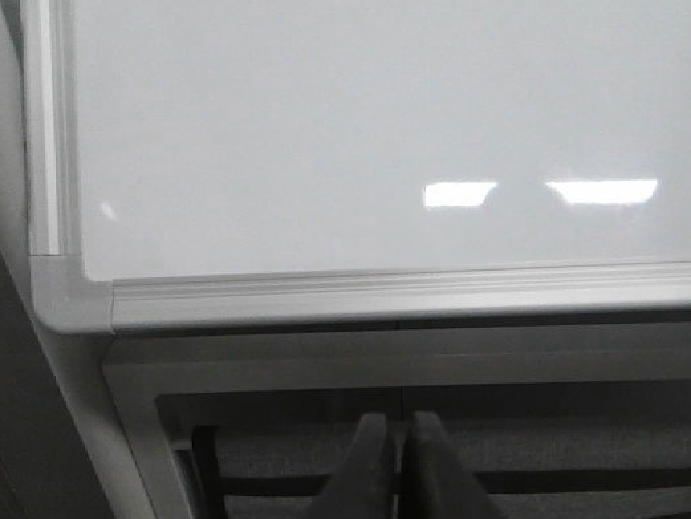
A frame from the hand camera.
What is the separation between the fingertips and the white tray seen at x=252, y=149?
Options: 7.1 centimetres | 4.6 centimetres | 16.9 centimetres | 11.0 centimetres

16.9 centimetres

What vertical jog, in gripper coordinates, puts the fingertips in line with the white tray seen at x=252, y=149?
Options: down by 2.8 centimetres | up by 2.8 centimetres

up by 2.8 centimetres

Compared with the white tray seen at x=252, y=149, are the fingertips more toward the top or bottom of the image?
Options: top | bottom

bottom

